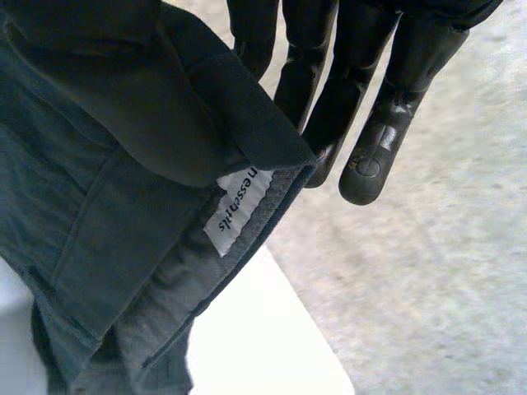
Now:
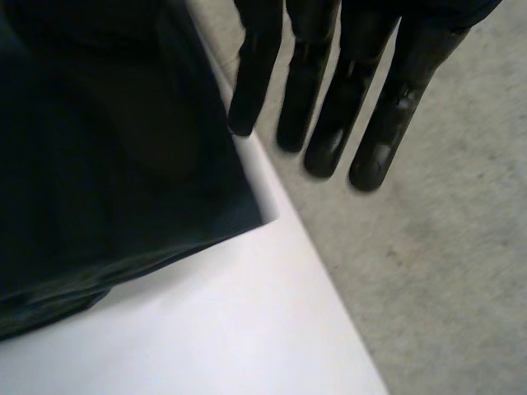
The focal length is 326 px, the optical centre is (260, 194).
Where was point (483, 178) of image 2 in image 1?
[392, 220]
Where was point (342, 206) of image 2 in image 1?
[300, 246]
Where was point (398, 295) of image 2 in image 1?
[347, 307]
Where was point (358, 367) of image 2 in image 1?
[322, 363]
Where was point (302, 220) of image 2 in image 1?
[273, 258]
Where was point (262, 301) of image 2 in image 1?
[242, 325]
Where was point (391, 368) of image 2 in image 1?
[349, 362]
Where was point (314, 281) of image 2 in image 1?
[284, 303]
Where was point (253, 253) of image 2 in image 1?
[233, 292]
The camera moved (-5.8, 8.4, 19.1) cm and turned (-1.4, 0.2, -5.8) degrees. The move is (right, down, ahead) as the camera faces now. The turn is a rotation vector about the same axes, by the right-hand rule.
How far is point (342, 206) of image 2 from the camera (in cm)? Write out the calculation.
Match in image 1: (300, 246)
Lens distortion: small
Corrected for the turn = (300, 246) rotated by (1.4, -0.2, 5.8) degrees = (294, 242)
Disparity in x = 294 - 342 = -48 px
Pixels from centre = 294 - 260 = 34 px
Depth = (focal length * move right - pixels from centre * move ahead) / disparity = (326 * (-5.8) - 34 * 19.1) / (-48) = (-1890.8 - 649.4) / (-48) = -2540.2 / (-48) = 52.9 cm
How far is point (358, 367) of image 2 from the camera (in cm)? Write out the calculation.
Match in image 1: (322, 363)
Lens distortion: small
Corrected for the turn = (322, 363) rotated by (1.4, -0.2, 5.8) degrees = (303, 358)
Disparity in x = 303 - 358 = -55 px
Pixels from centre = 303 - 260 = 43 px
Depth = (focal length * move right - pixels from centre * move ahead) / disparity = (326 * (-5.8) - 43 * 19.1) / (-55) = (-1890.8 - 821.3) / (-55) = -2712.1 / (-55) = 49.3 cm
